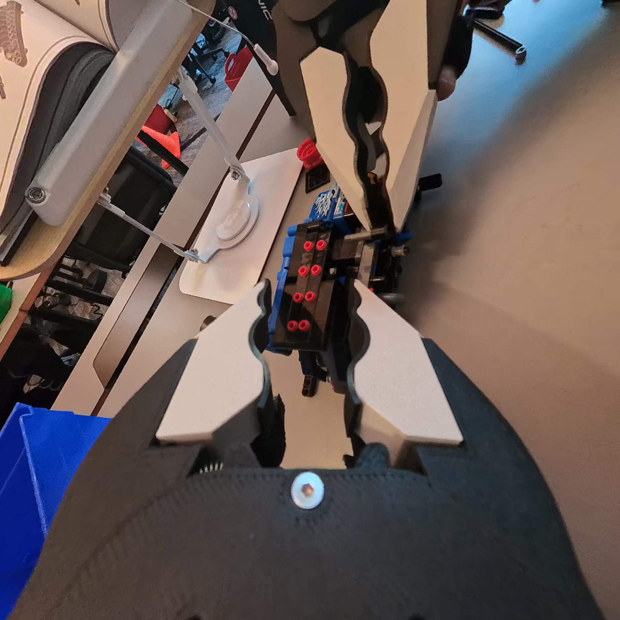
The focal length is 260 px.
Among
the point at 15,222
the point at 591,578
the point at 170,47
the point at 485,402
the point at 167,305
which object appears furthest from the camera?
the point at 167,305

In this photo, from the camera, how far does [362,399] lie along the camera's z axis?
71mm

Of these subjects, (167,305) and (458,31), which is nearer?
(458,31)

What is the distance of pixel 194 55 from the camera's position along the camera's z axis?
11.329 feet

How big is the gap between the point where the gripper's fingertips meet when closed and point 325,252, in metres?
0.020

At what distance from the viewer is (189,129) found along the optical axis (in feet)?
9.757

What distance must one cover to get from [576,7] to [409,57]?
0.231 metres

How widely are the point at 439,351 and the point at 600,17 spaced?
0.313 metres

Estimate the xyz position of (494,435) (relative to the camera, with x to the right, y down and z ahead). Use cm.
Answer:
(4.4, 3.0, 6.2)

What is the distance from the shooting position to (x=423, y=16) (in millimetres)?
112

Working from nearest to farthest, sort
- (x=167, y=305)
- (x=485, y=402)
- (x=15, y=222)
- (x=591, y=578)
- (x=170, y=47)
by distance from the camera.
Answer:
(x=485, y=402)
(x=591, y=578)
(x=15, y=222)
(x=170, y=47)
(x=167, y=305)

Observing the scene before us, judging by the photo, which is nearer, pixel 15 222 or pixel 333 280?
pixel 333 280

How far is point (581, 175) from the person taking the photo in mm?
168

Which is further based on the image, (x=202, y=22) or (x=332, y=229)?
(x=202, y=22)

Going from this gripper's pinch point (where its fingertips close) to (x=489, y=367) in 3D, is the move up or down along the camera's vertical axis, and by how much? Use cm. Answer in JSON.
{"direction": "down", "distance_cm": 5.1}

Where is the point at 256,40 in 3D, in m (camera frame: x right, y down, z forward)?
(-0.063, -0.318, 0.307)

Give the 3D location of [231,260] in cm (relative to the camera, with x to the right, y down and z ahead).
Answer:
(-10.3, -6.5, 34.0)

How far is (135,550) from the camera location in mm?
42

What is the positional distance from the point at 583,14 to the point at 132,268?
668 mm

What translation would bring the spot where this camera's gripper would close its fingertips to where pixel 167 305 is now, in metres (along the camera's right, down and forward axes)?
(-0.218, 0.008, 0.245)

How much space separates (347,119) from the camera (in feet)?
0.459

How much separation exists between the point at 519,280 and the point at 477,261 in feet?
0.091

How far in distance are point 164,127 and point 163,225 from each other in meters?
3.744

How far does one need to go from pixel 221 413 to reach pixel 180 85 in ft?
1.086

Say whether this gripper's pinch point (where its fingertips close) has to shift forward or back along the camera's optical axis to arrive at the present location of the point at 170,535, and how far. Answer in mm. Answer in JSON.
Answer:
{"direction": "back", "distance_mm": 108}

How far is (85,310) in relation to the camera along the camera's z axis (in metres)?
2.687

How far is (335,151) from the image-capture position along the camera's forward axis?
14.7 cm
